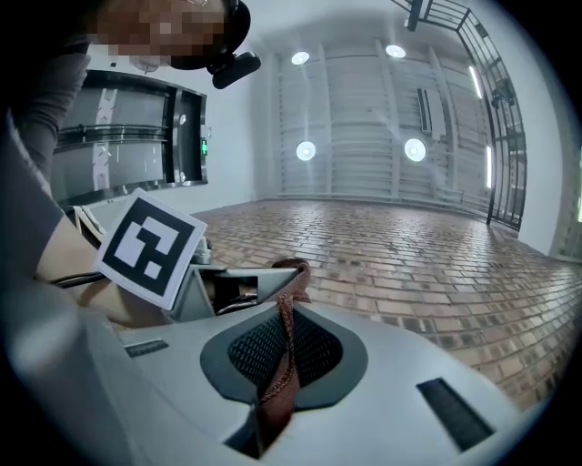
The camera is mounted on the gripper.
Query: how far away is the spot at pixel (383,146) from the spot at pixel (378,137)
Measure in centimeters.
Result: 30.3 cm
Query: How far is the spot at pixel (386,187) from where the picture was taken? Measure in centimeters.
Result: 344.4 cm
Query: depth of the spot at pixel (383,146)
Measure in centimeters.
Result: 316.5 cm
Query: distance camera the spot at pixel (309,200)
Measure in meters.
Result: 3.308 m
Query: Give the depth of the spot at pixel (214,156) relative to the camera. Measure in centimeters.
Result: 254.8 cm
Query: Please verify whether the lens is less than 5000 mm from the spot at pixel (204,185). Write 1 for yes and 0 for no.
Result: 1
